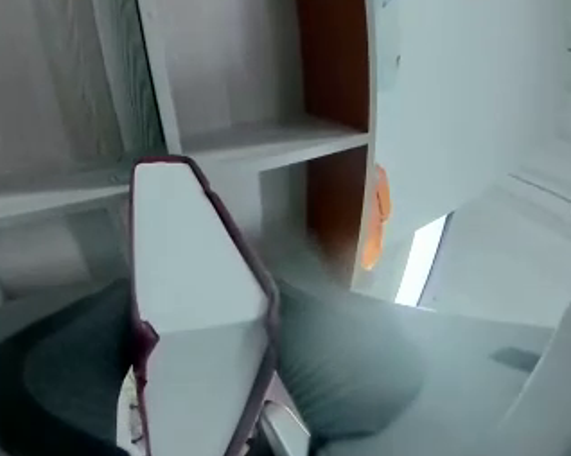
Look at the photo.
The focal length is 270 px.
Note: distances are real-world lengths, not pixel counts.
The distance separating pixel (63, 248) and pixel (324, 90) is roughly 43.5 centimeters.
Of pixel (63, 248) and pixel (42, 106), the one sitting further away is pixel (63, 248).
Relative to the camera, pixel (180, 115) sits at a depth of 30.0 centimeters.
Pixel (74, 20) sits 17.5 centimeters from the camera.
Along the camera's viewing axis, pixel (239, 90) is 31.7 centimeters out.
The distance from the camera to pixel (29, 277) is 31.9 centimeters.
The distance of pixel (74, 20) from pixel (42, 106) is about 11.3 centimeters.
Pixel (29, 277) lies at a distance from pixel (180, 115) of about 35.5 centimeters.
